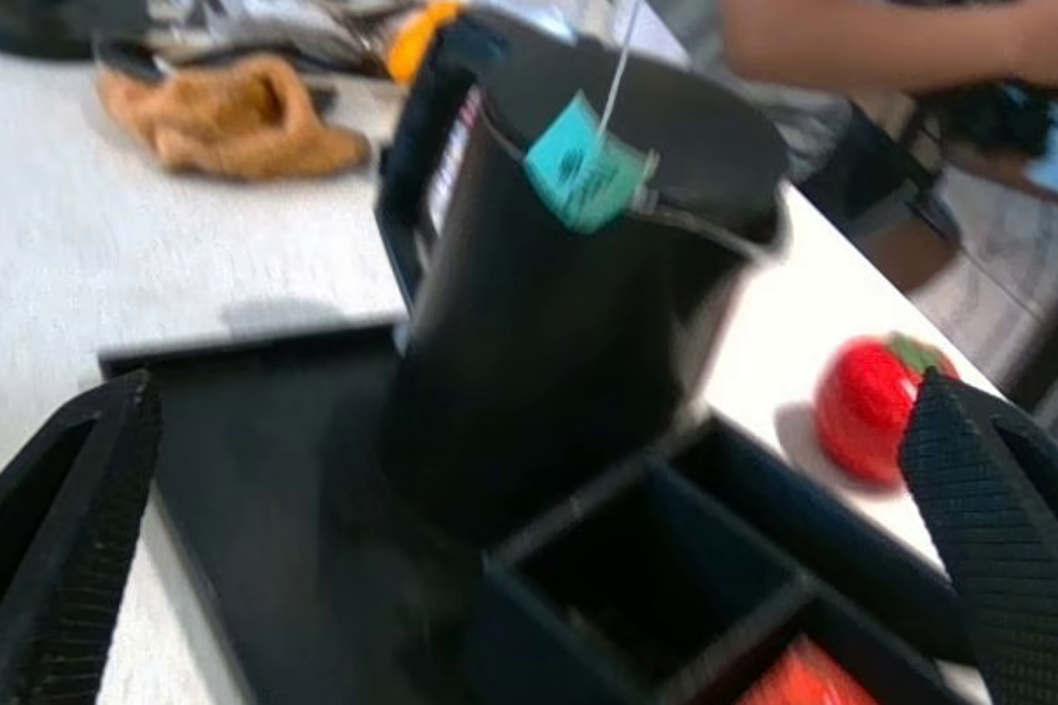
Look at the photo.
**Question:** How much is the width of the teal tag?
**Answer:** 3.9 centimeters

